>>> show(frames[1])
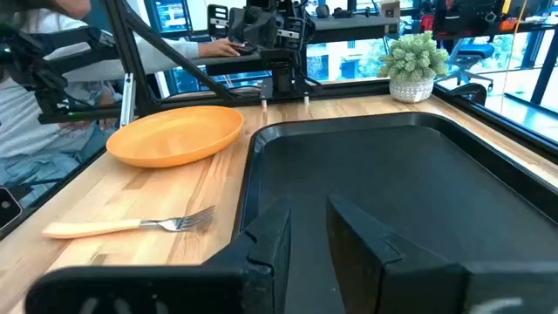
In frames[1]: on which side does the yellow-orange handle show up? left
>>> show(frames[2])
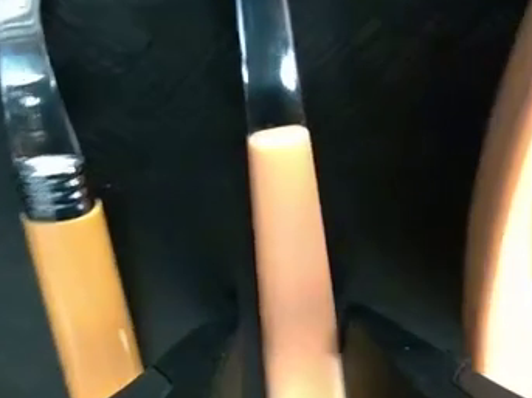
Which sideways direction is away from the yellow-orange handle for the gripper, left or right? right
